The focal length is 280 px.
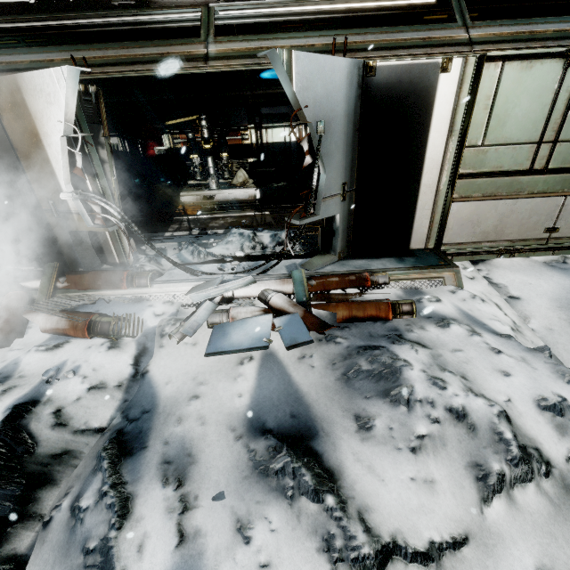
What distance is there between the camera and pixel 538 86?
378cm

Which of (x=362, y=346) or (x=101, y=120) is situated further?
(x=101, y=120)

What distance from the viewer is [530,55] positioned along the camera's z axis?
3613 mm

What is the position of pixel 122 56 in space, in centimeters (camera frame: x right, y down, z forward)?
(-224, -315, 393)

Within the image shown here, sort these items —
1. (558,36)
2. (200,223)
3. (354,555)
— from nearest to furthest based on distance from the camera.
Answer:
(354,555), (558,36), (200,223)

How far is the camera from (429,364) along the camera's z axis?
2.59 metres

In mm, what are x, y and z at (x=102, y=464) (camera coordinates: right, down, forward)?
(-1410, 1390, 2207)

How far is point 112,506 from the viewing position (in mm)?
1961

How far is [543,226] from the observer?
474 centimetres

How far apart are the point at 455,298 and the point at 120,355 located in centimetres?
445

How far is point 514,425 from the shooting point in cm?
219

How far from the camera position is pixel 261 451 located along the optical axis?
7.50 ft

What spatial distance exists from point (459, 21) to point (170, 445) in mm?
6319

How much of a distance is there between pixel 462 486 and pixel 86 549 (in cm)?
259

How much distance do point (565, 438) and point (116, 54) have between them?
652 centimetres

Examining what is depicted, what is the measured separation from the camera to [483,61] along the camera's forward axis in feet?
12.0

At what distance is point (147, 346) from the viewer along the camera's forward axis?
12.0 ft

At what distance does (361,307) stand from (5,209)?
229 inches

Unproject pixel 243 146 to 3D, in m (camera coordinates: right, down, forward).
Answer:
(-1.71, -5.73, 11.80)

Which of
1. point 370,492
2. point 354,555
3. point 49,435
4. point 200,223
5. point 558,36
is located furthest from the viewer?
point 200,223

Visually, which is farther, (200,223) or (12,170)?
(200,223)

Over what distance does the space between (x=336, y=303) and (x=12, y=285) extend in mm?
4992

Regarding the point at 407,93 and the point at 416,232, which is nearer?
the point at 407,93
